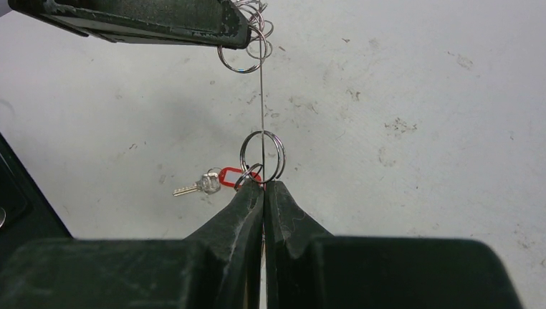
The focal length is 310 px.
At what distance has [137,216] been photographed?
339mm

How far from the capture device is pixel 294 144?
37.0 centimetres

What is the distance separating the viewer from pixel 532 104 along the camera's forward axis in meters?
0.382

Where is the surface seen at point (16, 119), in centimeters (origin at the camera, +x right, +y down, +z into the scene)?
(-33.9, -4.6, 40.2)

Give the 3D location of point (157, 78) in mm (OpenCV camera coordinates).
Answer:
(-158, -105, 423)

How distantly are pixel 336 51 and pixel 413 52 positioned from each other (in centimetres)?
10.6

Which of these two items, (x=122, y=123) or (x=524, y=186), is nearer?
(x=524, y=186)

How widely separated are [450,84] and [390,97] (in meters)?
0.081

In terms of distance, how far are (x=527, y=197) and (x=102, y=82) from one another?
53.6 centimetres

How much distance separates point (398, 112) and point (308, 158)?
0.424ft

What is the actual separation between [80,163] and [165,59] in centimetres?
18.0

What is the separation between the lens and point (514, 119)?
37.3 centimetres

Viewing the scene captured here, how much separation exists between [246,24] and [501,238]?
33.2 cm

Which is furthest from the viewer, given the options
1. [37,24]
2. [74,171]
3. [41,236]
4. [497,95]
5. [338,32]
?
[37,24]

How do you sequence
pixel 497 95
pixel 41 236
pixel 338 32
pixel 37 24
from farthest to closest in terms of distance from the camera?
pixel 37 24
pixel 338 32
pixel 497 95
pixel 41 236

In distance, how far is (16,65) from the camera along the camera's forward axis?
44.5 centimetres

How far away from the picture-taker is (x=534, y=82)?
1.297 ft

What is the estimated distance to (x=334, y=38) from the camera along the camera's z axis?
44.3cm

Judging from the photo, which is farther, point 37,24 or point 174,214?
point 37,24

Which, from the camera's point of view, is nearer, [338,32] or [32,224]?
[32,224]

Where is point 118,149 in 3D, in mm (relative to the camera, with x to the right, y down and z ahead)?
(-188, -6, 376)

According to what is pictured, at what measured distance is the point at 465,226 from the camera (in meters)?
0.321

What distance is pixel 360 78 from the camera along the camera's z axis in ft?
1.344
